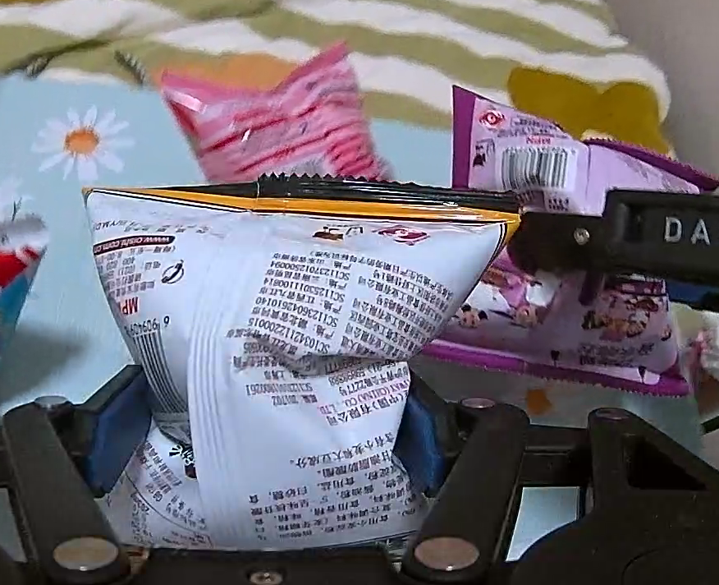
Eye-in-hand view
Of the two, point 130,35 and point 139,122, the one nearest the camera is point 139,122.
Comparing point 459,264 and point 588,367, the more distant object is point 588,367.
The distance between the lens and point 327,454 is 0.11 m.
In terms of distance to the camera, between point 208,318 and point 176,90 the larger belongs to point 176,90.
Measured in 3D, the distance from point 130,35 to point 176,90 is 0.44 m.
